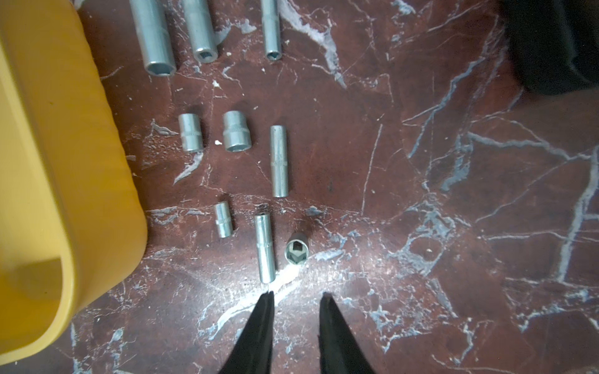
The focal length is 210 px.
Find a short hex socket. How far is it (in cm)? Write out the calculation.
Pixel: (236, 134)
Endpoints: (223, 133), (248, 129)
Apparent span = √((248 - 223)² + (133 - 129)²) = 25 px
Real span ≈ 1.7 cm
Depth = focal length · real span / apparent span = 210 · 1.7 / 25 = 14.3 cm
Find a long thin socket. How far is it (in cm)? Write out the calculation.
Pixel: (152, 36)
Endpoints: (138, 40), (168, 33)
Apparent span = √((168 - 138)² + (40 - 33)²) = 31 px
Real span ≈ 2.0 cm
Depth = focal length · real span / apparent span = 210 · 2.0 / 31 = 13.5 cm
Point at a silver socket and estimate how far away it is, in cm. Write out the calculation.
Pixel: (260, 220)
Endpoints: (261, 214), (268, 283)
Apparent span = √((268 - 261)² + (283 - 214)²) = 69 px
Real span ≈ 4.8 cm
Depth = focal length · real span / apparent span = 210 · 4.8 / 69 = 14.6 cm
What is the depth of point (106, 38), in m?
0.164
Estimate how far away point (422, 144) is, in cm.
14.5
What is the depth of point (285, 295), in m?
0.164
